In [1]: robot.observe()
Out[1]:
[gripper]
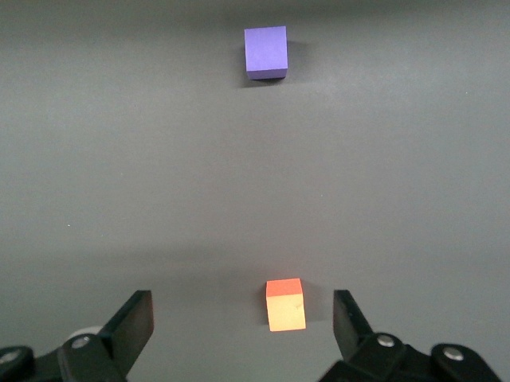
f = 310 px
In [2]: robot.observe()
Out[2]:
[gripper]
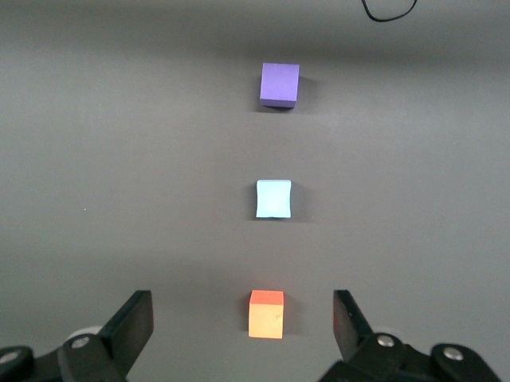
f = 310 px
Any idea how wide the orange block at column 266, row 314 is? 2.4 inches
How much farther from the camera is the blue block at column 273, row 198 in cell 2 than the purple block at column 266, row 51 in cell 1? 4.4 inches
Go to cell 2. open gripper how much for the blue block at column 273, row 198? 2.6 inches
